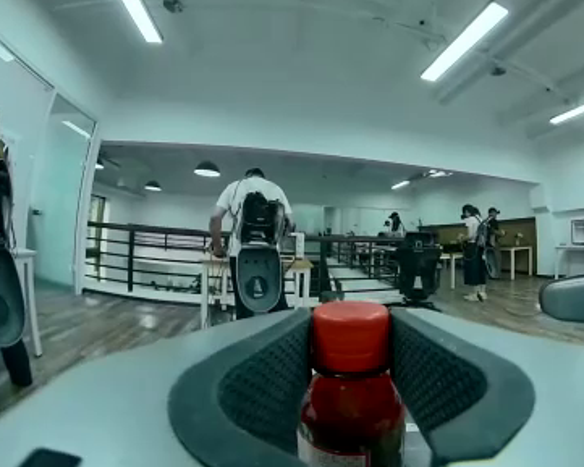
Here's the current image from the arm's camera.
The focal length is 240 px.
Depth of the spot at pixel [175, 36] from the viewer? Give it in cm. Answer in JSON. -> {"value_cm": 255.3}
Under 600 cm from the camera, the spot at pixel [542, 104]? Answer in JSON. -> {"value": true}
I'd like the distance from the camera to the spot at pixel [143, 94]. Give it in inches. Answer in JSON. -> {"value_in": 117.5}
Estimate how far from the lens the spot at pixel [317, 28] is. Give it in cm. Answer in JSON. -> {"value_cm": 242.1}
